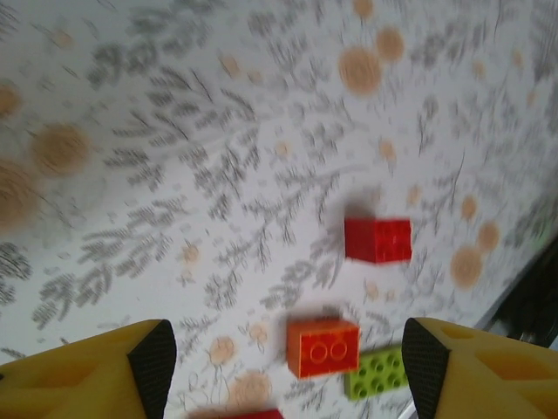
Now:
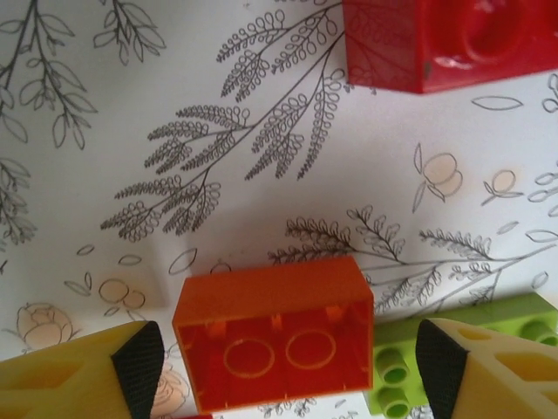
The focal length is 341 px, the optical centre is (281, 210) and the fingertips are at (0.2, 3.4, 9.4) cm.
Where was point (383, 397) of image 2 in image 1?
[357, 387]
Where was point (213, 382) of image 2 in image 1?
[304, 365]
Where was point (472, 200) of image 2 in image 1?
[382, 301]
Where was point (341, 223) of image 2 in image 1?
[340, 306]
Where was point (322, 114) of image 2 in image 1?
[337, 267]
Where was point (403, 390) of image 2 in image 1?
[363, 384]
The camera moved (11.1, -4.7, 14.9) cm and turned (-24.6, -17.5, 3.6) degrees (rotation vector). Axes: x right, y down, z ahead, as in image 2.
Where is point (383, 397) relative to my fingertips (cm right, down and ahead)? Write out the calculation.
In image 1: (357, 387)
Lens distortion: small
With the camera's turn undone = (357, 387) rotated by (24.6, 17.5, -3.6) degrees = (469, 228)
Parallax in y = 228 − 397 = -169 px
Pixels from centre = 228 − 210 = 18 px
Depth = (focal length × move down − pixels from centre × move ahead) ÷ parallax = (341 × (-4.7) − 18 × 14.9) ÷ (-169) = (-1602.7 − 268.2) ÷ (-169) = -1870.9 ÷ (-169) = 11.1 cm
Right of the camera = (x − centre x) × depth ÷ focal length = (383 − 281) × 11.1 ÷ 341 = 3.3 cm
Down from the camera = (y − centre y) × depth ÷ focal length = (397 − 210) × 11.1 ÷ 341 = 6.1 cm
Offset = (right, down, depth) − fingertips = (3.3, 6.1, 11.1) − (0.2, 3.4, 9.4) = (3.1, 2.7, 1.7) cm
Would the fingertips close on that exact spot? no
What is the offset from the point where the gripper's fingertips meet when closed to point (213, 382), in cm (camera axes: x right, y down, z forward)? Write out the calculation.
In image 1: (304, 365)
Lens distortion: small
With the camera's turn undone = (304, 365) rotated by (24.6, 17.5, -3.6) degrees = (414, 208)
Parallax in x = 414 − 213 = 201 px
Pixels from centre = 414 − 281 = 133 px
Depth = (focal length × move right − pixels from centre × move ahead) ÷ parallax = (341 × 11.1 − 133 × 14.9) ÷ 201 = (3785.1 − 1981.7) ÷ 201 = 1803.4 ÷ 201 = 9.0 cm
Right of the camera = (x − centre x) × depth ÷ focal length = (213 − 281) × 9.0 ÷ 341 = -1.8 cm
Down from the camera = (y − centre y) × depth ÷ focal length = (382 − 210) × 9.0 ÷ 341 = 4.5 cm
Offset = (right, down, depth) − fingertips = (-1.8, 4.5, 9.0) − (0.2, 3.4, 9.4) = (-2.0, 1.1, -0.4) cm
Would the fingertips close on that exact spot? maybe
